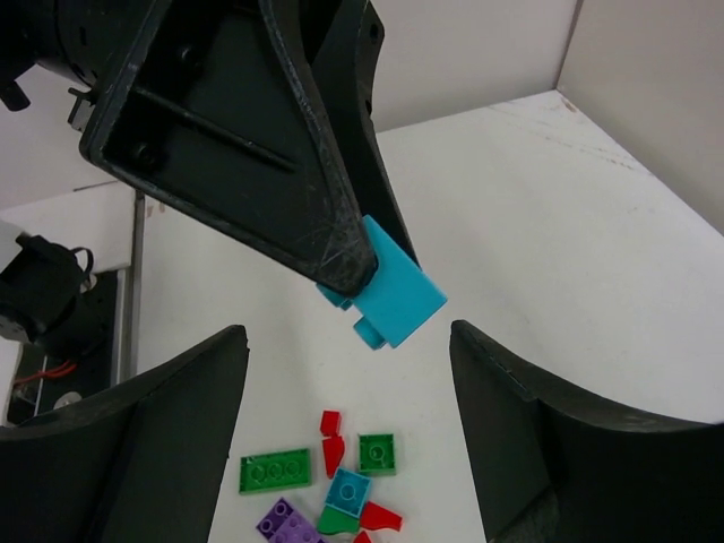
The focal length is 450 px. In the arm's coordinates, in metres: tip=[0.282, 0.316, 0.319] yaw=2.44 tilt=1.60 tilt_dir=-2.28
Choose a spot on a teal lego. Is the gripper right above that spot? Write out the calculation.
Teal lego: at (395, 296)
Where the gripper would land: (348, 332)
Gap right in the picture ≈ 0.016 m
Gap up in the picture ≈ -0.009 m, ignoring height (the point only appears above the landing spot because of the viewpoint)
Picture right, in the arm's axes = (cos(yaw), sin(yaw)) = (cos(2.44), sin(2.44)) = (-0.764, 0.645)
Picture up, in the arm's axes = (-sin(yaw), cos(yaw)) = (-0.645, -0.764)
Move = gap right × picture right + gap up × picture up = 0.016 × (-0.764, 0.645) + (-0.009) × (-0.645, -0.764) = (-0.006, 0.017) m
Target = tip + move = (0.282, 0.316) + (-0.006, 0.017) = (0.276, 0.333) m
Distance to move = √((-0.006)² + 0.017²) = 0.018 m
Lined up (within 0.02 m)? 0.018 < 0.02, so yes
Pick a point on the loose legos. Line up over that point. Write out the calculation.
Loose legos: at (339, 487)
Where the gripper would land: (348, 332)
Gap right in the picture ≈ -0.033 m
Gap up in the picture ≈ 0.031 m, ignoring height (the point only appears below the landing spot because of the viewpoint)
Picture right, in the arm's axes = (cos(yaw), sin(yaw)) = (cos(2.44), sin(2.44)) = (-0.764, 0.645)
Picture up, in the arm's axes = (-sin(yaw), cos(yaw)) = (-0.645, -0.764)
Move = gap right × picture right + gap up × picture up = -0.033 × (-0.764, 0.645) + 0.031 × (-0.645, -0.764) = (0.005, -0.045) m
Target = tip + move = (0.282, 0.316) + (0.005, -0.045) = (0.287, 0.271) m
Distance to move = √(0.005² + (-0.045)²) = 0.045 m
Lined up to begin with (within 0.02 m)? 0.045 ≥ 0.02, so no
